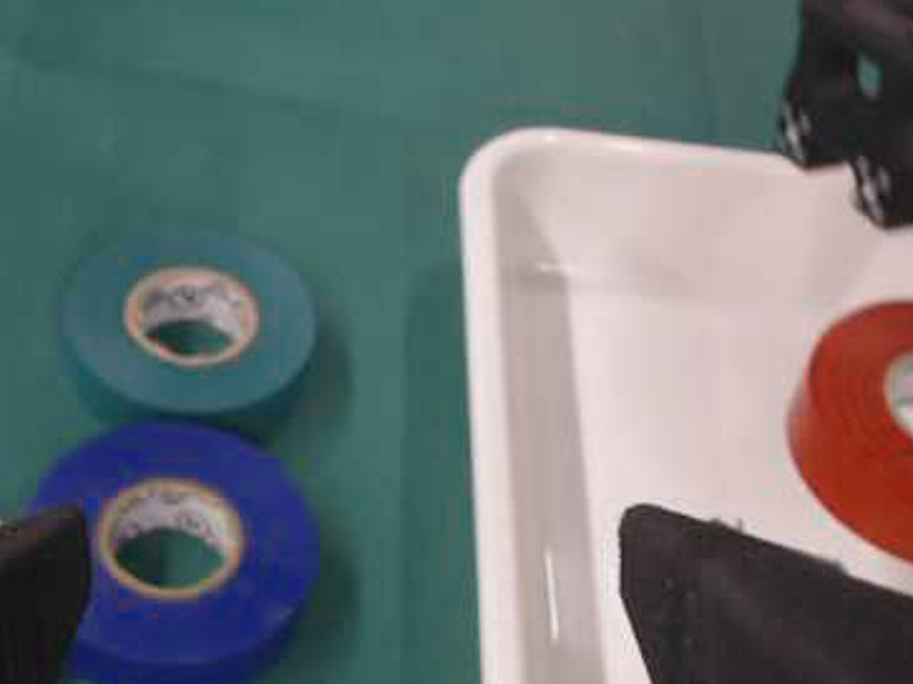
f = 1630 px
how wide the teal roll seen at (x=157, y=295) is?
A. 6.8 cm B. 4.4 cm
A. 6.8 cm
